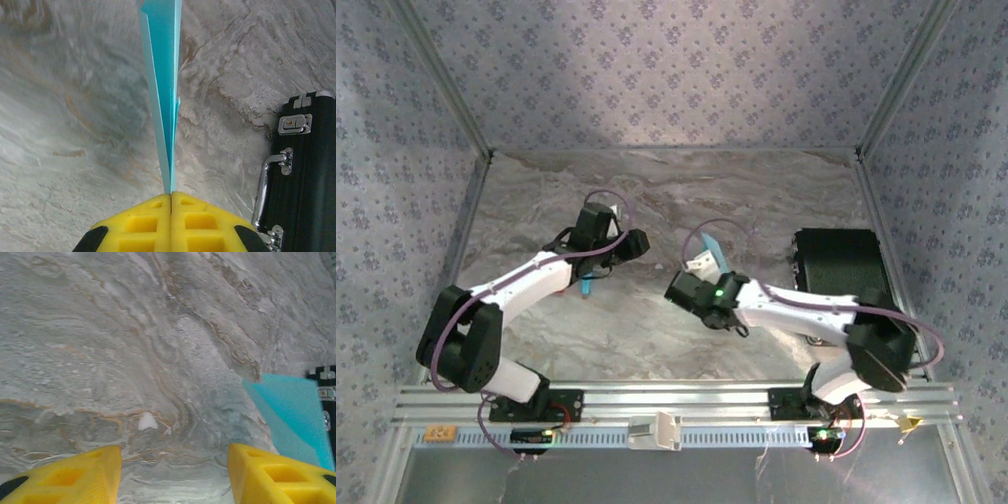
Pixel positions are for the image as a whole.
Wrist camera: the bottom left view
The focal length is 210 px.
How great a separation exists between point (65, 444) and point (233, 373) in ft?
0.719

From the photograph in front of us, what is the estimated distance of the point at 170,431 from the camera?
0.220 meters

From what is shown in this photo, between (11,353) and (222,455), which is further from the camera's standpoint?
(222,455)

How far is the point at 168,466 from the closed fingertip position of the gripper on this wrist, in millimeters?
135

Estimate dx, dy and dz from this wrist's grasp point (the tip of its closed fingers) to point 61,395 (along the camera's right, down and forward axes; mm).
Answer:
(-88, -21, 71)

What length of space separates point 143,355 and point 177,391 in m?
0.056

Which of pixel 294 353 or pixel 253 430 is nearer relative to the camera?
pixel 253 430

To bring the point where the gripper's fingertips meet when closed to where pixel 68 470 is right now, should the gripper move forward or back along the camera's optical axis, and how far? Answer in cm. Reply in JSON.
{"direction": "back", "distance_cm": 2.1}

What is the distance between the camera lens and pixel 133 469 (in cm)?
19.3

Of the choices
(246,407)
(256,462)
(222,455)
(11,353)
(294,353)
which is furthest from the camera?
(294,353)

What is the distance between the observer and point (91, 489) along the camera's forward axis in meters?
0.063

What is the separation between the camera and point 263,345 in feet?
1.101

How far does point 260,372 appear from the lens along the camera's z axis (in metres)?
0.323

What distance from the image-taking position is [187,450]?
0.231 metres

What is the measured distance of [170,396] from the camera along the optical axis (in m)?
0.223

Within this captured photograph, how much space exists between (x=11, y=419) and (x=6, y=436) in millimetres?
12

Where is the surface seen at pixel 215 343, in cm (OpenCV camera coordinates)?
(6.0, -4.6, 27.1)

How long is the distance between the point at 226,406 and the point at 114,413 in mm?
152

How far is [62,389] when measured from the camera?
16.5cm

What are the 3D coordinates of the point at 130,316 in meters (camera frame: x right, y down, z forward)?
(-0.040, -0.061, 0.204)

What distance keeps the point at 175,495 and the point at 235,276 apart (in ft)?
1.009

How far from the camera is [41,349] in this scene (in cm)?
15.9

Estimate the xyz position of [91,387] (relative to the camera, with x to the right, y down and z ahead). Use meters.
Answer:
(-0.068, 0.008, 0.178)

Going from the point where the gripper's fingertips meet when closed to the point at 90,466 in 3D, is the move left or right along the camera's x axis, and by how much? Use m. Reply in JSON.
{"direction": "left", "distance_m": 0.029}

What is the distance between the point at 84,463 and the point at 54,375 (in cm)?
11.3

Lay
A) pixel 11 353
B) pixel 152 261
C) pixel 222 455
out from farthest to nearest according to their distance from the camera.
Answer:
1. pixel 222 455
2. pixel 152 261
3. pixel 11 353
